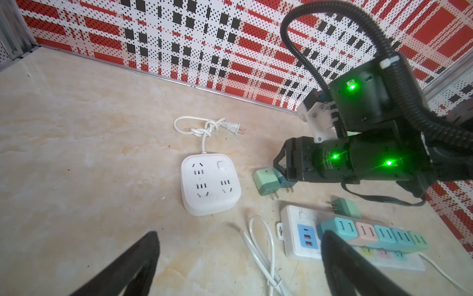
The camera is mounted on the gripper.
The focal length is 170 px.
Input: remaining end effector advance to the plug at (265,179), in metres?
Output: 0.208 metres.
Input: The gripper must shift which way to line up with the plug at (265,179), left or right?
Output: Right.
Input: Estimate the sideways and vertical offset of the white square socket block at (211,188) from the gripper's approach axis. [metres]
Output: 0.046 metres left; 0.095 metres down.
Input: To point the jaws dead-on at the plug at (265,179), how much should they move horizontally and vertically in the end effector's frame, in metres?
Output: 0.054 metres right; 0.117 metres down.
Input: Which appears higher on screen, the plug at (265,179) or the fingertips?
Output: The plug at (265,179).
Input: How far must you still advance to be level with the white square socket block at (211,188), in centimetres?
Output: 15.7 centimetres.
